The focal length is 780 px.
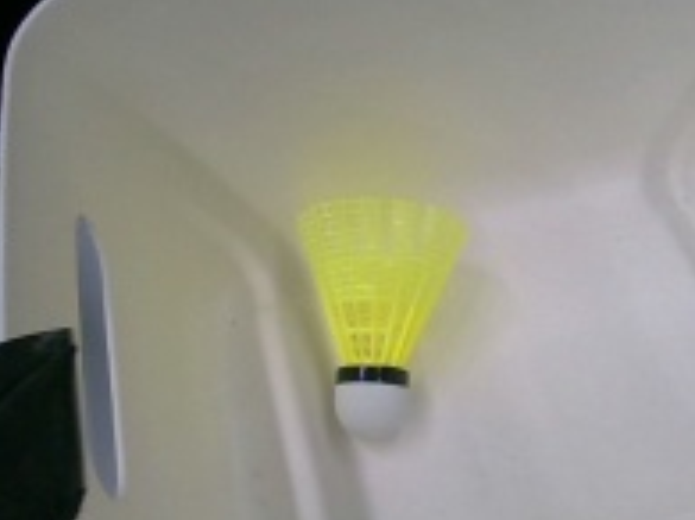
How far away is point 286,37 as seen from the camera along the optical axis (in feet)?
0.828

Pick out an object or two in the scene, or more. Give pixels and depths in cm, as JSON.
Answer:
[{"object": "yellow shuttlecock", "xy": [376, 308], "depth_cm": 27.2}]

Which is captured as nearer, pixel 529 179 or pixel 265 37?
pixel 265 37

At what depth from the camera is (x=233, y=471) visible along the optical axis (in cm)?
27.6

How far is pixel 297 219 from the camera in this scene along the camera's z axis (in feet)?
1.045

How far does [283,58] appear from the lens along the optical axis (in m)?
0.258

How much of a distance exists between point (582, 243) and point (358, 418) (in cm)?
12.6

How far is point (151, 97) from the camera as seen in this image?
24.9 cm

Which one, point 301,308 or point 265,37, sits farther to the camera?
point 301,308

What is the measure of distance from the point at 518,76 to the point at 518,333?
9.7cm

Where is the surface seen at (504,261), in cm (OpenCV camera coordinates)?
(6.5, 0.1, 32.3)

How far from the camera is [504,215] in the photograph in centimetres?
33.2

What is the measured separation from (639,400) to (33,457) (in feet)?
0.828

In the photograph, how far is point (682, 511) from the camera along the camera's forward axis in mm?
261

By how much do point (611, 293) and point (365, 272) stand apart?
10.6 cm

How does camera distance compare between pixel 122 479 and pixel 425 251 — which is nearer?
pixel 122 479

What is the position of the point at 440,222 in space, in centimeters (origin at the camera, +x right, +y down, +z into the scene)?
(3.3, -1.3, 28.1)

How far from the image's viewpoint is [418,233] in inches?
10.96
